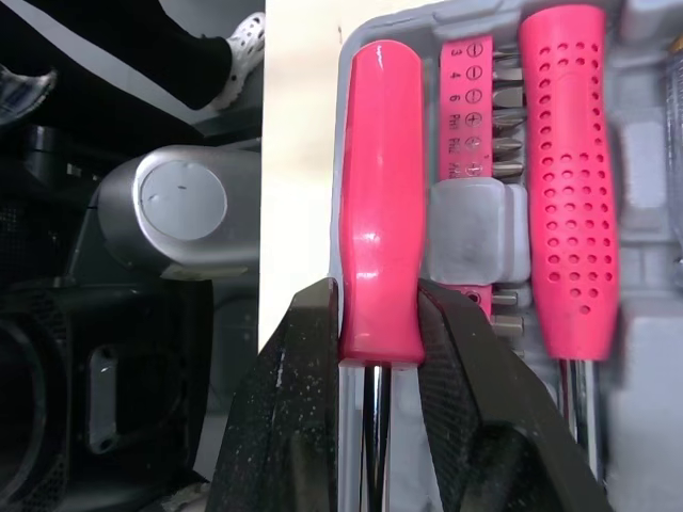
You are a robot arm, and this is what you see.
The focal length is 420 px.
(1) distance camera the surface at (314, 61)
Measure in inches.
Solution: 6.8 in
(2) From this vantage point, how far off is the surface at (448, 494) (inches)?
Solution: 2.7 in
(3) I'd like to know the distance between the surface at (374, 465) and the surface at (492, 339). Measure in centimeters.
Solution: 3.7 cm
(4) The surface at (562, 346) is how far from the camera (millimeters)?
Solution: 109 mm
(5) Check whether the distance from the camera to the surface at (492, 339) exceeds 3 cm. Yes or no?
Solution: yes
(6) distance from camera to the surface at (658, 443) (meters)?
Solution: 0.100 m
